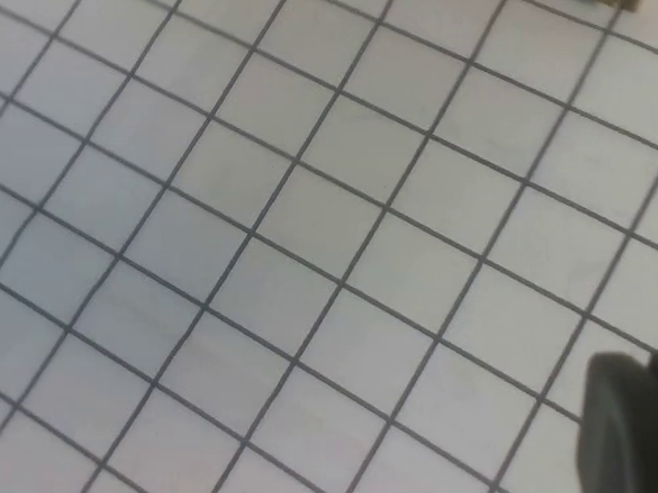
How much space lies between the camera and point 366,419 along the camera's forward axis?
33.5 cm

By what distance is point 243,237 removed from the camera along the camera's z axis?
366 mm

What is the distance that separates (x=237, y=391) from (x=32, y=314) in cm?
10.7

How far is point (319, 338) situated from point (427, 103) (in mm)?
120

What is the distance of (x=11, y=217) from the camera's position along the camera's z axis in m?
0.389

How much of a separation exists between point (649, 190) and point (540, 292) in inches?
2.54

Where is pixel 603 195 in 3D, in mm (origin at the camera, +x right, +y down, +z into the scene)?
(119, -22, 344)

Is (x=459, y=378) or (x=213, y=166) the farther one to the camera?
(x=213, y=166)

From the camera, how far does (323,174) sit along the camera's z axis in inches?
14.51

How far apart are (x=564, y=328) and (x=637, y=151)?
0.086m

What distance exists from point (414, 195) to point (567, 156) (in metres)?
0.069

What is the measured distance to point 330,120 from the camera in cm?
37.5

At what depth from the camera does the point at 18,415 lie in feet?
1.184

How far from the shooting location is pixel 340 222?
361 millimetres

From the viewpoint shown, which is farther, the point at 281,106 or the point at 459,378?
the point at 281,106

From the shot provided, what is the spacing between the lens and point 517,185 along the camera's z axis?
0.352 meters

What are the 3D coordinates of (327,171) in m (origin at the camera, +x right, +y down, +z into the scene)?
(-0.001, -0.035, 0.369)

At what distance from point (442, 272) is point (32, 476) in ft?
0.667

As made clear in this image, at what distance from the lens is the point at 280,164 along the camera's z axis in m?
0.373

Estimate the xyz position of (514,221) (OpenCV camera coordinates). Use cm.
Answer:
(8.2, -1.1, 34.8)
